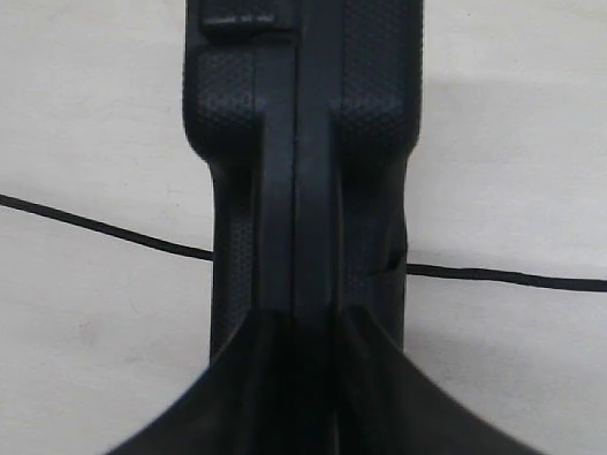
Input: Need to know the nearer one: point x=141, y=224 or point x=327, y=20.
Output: point x=327, y=20
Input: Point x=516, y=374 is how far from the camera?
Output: 12.0 inches
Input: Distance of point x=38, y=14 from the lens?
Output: 13.5 inches
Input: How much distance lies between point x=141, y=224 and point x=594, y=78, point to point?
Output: 10.2 inches
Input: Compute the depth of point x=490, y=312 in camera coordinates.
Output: 12.0 inches
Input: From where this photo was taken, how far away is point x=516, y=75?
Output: 12.1 inches
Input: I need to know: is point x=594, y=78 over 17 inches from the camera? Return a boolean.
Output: false
